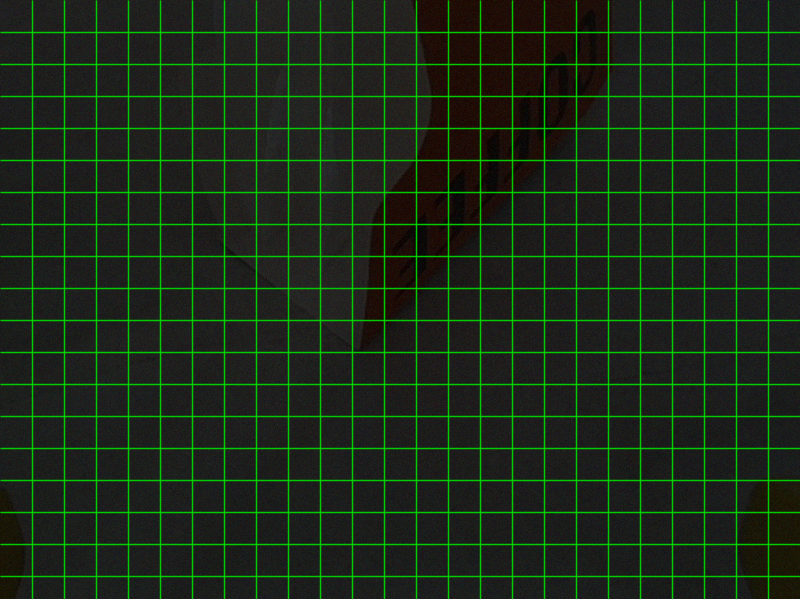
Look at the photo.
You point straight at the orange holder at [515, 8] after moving 3.3 centimeters right and 4.9 centimeters up.
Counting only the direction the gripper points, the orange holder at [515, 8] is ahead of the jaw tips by 10.7 centimeters.
